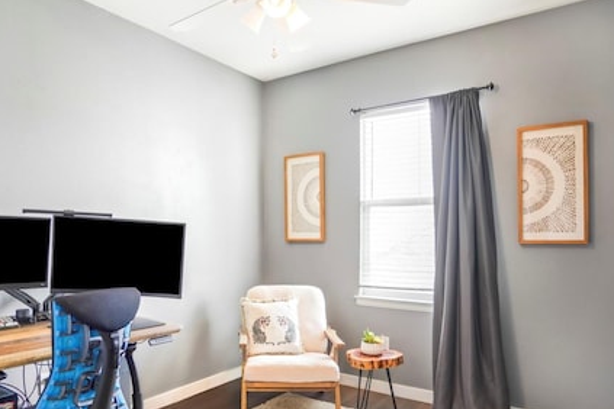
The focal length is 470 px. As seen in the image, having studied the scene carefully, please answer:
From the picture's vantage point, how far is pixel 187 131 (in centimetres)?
377

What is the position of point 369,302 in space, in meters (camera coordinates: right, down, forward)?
(0.50, 0.82, 3.95)

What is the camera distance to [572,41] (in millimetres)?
3324

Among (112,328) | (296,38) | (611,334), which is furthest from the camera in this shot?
(296,38)

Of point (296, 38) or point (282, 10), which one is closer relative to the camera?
point (282, 10)

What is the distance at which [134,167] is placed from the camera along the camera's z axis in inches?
129

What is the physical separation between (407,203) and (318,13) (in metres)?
1.59

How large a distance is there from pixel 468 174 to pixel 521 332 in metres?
1.14

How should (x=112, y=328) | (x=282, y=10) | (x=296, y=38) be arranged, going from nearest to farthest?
(x=112, y=328), (x=282, y=10), (x=296, y=38)

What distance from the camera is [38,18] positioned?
2717 mm

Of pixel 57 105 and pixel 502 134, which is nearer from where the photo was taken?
pixel 57 105

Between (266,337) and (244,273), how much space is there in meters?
1.00

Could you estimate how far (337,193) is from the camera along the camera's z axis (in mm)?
4186

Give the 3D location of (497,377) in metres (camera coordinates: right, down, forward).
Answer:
(1.26, 1.17, 3.27)

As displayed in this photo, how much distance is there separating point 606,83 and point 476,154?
32.0 inches

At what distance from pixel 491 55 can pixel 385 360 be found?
7.42 ft

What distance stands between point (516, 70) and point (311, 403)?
9.13 ft

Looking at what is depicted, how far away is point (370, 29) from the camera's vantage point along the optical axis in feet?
11.8

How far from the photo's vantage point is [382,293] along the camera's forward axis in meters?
3.94

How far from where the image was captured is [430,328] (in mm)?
3686

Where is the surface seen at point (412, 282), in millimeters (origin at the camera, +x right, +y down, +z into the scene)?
(824, 624, 3837)

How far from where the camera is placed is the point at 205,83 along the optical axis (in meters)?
3.96

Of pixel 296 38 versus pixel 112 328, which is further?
pixel 296 38
